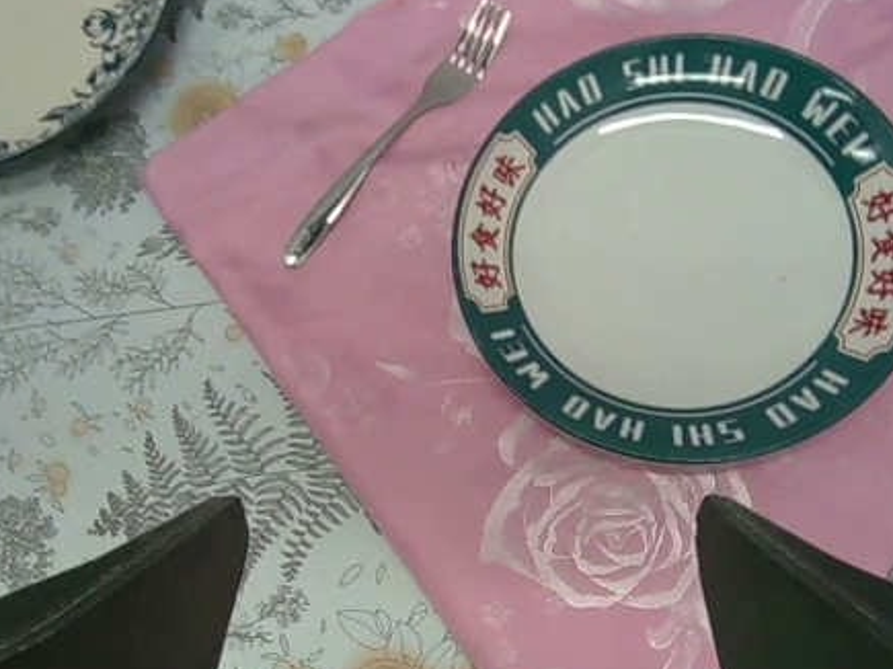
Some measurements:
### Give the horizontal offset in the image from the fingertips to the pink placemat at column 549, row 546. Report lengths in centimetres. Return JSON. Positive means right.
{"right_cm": 3.2}

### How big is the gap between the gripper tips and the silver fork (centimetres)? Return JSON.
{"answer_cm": 32.0}

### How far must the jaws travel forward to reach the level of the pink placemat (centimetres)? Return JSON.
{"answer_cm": 9.3}

